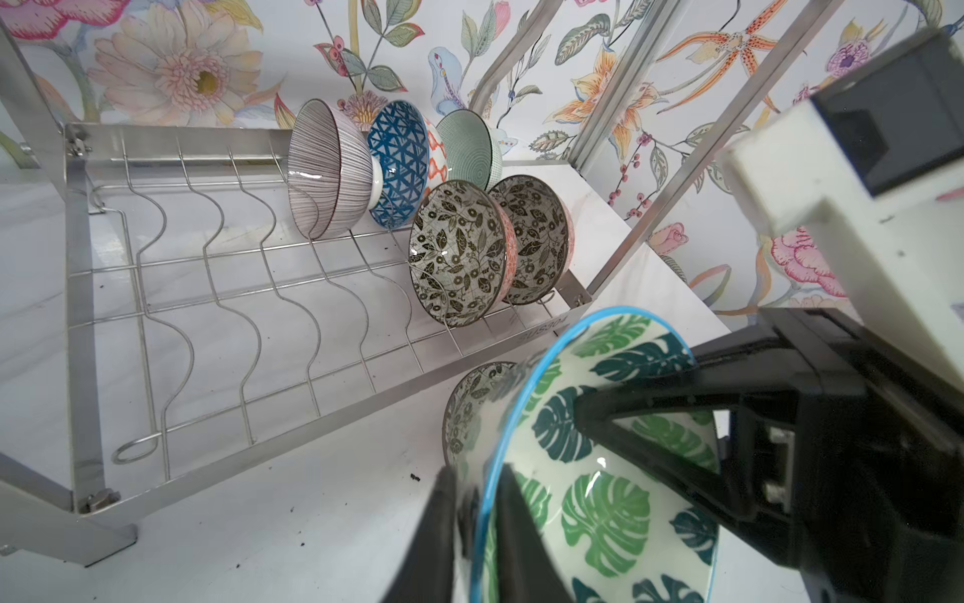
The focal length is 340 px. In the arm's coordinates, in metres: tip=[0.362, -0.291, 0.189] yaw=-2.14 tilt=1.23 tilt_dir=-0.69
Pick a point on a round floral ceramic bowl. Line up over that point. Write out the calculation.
Round floral ceramic bowl: pixel (630, 543)
Going straight down, the gripper lands at: (474, 488)
Gap right in the picture ≈ 0.082 m
Gap up in the picture ≈ -0.003 m
Picture right, in the arm's axes = (cos(yaw), sin(yaw)) = (cos(-2.14), sin(-2.14)) = (-0.539, -0.842)
Picture up, in the arm's axes = (-sin(yaw), cos(yaw)) = (0.842, -0.539)
Move = gap right * picture right + gap up * picture up = 0.082 * (-0.539, -0.842) + (-0.003) * (0.842, -0.539) = (-0.047, -0.067) m
New position = tip + move = (0.362, -0.291) + (-0.047, -0.067) = (0.315, -0.358) m
Distance to move = sqrt((-0.047)^2 + (-0.067)^2) = 0.082 m
Lined up already (within 0.02 m)? 0.082 >= 0.02, so no
